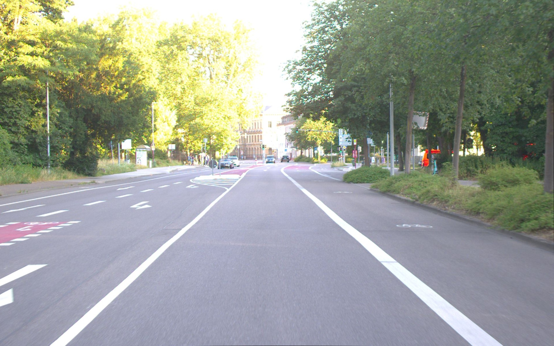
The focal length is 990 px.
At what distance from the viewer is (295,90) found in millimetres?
60768

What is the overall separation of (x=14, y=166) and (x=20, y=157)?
1033mm

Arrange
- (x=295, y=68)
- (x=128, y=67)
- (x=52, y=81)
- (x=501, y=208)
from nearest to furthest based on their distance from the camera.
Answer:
(x=501, y=208) < (x=295, y=68) < (x=52, y=81) < (x=128, y=67)

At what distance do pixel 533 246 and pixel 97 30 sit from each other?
4951 cm

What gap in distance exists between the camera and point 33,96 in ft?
211

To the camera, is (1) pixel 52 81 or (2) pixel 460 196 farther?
(1) pixel 52 81

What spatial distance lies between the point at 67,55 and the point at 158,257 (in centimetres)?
5076

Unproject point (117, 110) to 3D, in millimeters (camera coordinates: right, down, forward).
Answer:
(-11300, -4207, 71069)

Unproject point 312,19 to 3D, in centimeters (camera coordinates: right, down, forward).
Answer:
(226, -896, 5937)

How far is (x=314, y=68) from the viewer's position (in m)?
61.9

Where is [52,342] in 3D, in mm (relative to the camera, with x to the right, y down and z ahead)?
(-1773, 1370, 7869)

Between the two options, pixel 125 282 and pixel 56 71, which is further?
pixel 56 71

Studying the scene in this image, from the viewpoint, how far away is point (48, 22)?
61.4 metres

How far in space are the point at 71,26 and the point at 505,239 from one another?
157 feet

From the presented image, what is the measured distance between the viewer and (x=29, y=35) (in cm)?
6400

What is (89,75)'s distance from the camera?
74.9 meters

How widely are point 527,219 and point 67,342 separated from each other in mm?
13322

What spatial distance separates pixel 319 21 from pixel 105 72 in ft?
64.9

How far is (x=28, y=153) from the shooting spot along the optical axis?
63550 mm

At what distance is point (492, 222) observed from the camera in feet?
70.6

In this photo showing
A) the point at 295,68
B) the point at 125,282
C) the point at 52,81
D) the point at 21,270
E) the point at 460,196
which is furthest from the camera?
the point at 52,81

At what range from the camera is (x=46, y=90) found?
66.0m

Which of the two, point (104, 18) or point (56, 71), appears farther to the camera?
point (56, 71)
